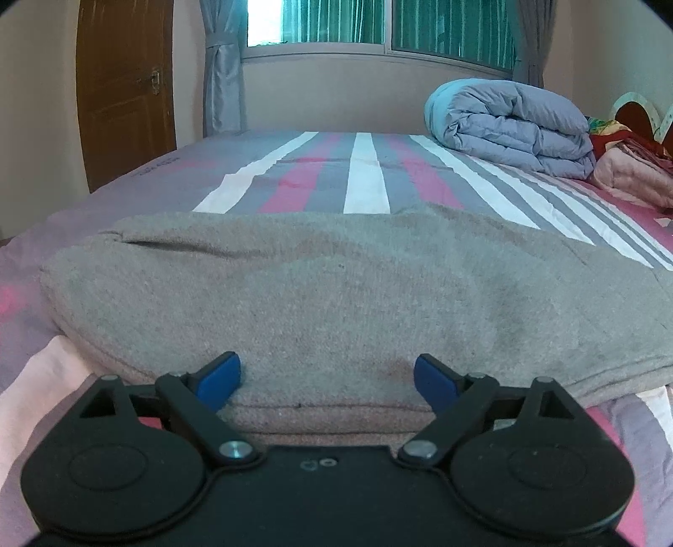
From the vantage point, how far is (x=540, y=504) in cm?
3.6

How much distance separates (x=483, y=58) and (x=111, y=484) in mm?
2054

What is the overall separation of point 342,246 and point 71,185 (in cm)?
233.4

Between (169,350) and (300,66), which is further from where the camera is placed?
(300,66)

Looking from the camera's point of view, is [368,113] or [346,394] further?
[368,113]

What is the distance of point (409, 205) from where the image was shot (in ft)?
1.200

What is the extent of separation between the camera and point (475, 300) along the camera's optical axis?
187mm

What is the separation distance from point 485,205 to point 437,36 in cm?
158.9

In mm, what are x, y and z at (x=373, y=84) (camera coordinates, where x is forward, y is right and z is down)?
(1401, 233, -1047)

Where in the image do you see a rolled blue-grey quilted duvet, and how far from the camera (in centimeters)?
[509, 126], 70.2 centimeters

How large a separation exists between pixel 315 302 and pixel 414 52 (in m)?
1.746

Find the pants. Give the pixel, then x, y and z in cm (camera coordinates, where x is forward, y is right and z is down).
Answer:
(337,295), at (18.9, 0.5, 0.7)

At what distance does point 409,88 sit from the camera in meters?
1.401

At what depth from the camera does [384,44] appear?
129.6 centimetres

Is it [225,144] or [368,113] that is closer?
[225,144]

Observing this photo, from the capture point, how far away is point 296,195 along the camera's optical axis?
0.393 m

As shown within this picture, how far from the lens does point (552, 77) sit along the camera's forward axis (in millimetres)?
1208

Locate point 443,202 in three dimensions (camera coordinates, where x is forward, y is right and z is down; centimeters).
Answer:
(38.0, 14.8, -10.5)

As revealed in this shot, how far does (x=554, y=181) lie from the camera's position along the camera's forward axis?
0.615m
